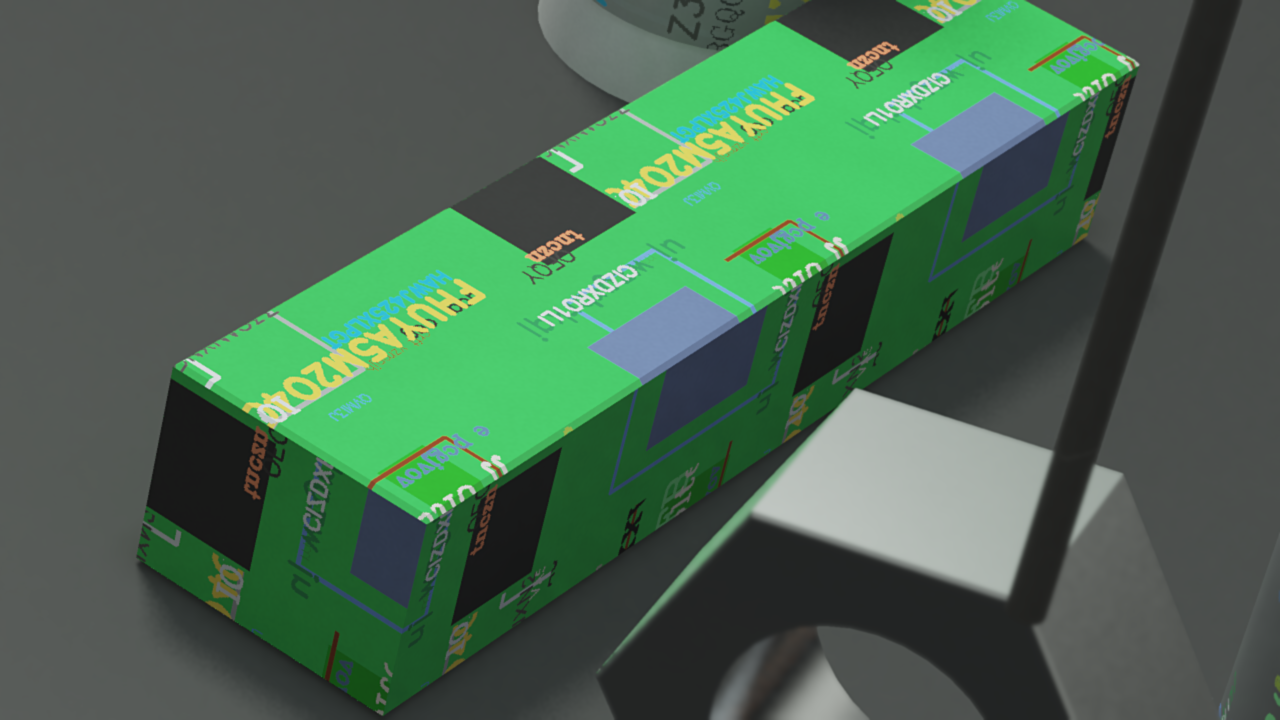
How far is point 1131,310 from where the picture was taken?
1.217ft

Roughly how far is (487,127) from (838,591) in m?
0.522

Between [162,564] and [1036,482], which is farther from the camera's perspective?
[162,564]

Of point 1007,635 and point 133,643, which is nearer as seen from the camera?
point 1007,635

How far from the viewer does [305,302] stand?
0.791 m

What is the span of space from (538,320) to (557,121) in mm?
123

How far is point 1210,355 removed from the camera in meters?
0.900

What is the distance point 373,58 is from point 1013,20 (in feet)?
0.366

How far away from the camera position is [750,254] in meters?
0.827

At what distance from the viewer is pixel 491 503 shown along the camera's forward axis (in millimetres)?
769

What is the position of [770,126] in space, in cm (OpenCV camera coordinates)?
(2.1, -3.8, 85.9)

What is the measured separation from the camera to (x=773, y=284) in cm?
82.1

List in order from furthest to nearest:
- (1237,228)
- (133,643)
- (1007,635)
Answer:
1. (1237,228)
2. (133,643)
3. (1007,635)

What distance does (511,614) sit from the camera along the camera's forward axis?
2.607 feet

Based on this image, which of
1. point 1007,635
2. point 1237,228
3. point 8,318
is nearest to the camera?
point 1007,635

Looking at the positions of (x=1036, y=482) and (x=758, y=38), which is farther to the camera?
(x=758, y=38)

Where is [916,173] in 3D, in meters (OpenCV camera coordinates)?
(0.045, -0.030, 0.856)

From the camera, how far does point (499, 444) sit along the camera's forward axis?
77.2 centimetres

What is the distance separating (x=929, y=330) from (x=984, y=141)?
34mm

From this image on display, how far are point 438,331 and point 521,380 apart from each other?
0.051ft

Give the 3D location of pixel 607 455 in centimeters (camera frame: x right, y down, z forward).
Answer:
(-0.5, 1.4, 79.5)

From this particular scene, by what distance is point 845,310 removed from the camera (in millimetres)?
845

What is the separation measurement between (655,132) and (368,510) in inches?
4.53
